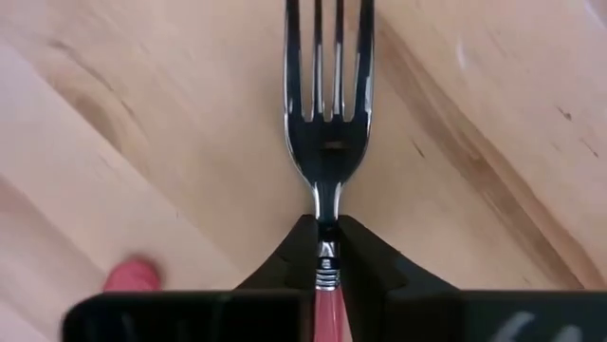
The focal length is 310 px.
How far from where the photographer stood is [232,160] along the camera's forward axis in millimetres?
93

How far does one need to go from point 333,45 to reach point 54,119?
0.086m

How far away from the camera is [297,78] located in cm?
8.8

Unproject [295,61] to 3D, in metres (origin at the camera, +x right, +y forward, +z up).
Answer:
(-0.002, 0.087, 0.032)

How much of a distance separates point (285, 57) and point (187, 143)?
0.127ft

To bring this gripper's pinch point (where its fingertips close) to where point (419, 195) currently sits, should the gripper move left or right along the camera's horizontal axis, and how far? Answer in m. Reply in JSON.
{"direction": "right", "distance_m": 0.026}

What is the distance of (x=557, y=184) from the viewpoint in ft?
0.298

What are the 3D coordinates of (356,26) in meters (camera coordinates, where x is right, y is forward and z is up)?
(0.016, 0.088, 0.042)

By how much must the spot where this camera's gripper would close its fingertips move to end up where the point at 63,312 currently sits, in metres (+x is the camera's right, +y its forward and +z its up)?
(-0.096, 0.000, -0.031)

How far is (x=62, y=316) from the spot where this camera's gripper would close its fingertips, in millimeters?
102

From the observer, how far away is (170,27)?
8.4 centimetres

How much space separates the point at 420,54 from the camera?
83 millimetres

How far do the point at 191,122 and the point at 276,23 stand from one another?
0.122 feet

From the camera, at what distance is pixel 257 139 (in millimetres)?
92

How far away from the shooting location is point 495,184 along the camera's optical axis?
0.092m

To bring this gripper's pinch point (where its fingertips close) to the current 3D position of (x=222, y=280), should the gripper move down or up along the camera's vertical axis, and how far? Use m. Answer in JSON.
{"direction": "down", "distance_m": 0.018}

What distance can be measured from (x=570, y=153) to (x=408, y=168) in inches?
1.84

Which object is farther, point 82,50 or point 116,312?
point 82,50

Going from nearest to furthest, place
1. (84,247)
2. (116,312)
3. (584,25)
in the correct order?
(116,312) < (584,25) < (84,247)

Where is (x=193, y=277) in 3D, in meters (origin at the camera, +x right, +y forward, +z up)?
(-0.036, 0.103, -0.035)

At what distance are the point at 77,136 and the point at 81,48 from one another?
0.084ft

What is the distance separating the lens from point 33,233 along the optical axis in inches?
4.00

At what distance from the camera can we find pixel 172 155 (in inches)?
3.67

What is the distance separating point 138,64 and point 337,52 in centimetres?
5.7

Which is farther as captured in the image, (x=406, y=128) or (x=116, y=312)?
(x=406, y=128)

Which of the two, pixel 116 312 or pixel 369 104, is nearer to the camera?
pixel 116 312

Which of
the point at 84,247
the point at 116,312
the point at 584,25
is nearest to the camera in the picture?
the point at 116,312
